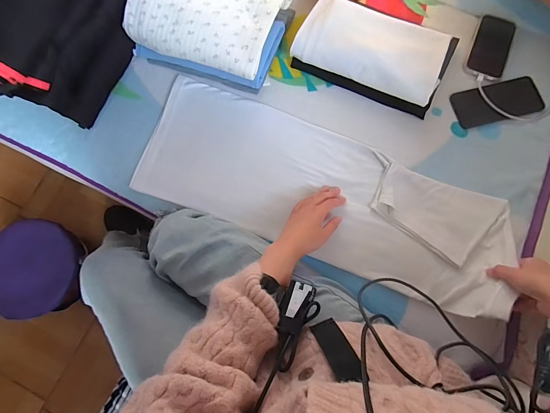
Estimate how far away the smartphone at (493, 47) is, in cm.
65.1
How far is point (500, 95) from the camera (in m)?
0.62
